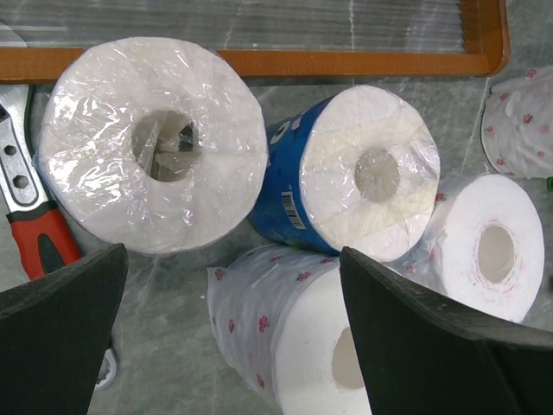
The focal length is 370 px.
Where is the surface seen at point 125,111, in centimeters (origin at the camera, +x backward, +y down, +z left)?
(-16.8, -4.4, 7.0)

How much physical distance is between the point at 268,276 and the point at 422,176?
12.0cm

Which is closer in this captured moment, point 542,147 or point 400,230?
point 400,230

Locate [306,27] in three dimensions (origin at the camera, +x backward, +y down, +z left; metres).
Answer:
(-0.332, -0.159, -0.026)

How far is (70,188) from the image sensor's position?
0.516ft

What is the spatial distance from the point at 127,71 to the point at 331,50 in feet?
0.74

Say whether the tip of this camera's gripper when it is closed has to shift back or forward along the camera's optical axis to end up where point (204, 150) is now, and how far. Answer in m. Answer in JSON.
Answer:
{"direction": "forward", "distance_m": 0.037}

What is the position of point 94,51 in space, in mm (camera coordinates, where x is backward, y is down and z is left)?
(-164, -71, 83)

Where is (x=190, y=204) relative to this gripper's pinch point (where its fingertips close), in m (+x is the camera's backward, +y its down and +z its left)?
(-0.032, -0.020, 0.024)

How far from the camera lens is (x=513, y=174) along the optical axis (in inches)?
17.36

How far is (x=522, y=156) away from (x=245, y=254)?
315 mm

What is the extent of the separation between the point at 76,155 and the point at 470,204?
239mm

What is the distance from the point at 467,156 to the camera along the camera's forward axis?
0.43 m

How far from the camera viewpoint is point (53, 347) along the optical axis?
89 millimetres

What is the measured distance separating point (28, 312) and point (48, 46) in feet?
0.76

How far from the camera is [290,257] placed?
0.26 m

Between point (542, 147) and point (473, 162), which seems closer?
point (542, 147)

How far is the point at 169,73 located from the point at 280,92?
6.25 inches

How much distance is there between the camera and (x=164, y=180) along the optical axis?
17.9 centimetres

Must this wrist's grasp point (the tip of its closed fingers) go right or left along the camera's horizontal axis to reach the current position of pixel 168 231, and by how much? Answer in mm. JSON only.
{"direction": "left", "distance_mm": 34}

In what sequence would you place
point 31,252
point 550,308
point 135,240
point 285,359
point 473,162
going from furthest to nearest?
point 550,308, point 473,162, point 31,252, point 285,359, point 135,240

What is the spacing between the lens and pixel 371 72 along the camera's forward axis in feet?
1.10

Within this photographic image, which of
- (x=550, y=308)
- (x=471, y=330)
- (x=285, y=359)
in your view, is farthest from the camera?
(x=550, y=308)

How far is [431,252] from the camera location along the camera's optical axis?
251 mm

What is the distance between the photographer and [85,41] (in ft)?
0.82

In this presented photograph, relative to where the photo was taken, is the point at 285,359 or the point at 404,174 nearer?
the point at 285,359

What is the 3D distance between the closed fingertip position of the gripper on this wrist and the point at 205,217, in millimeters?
42
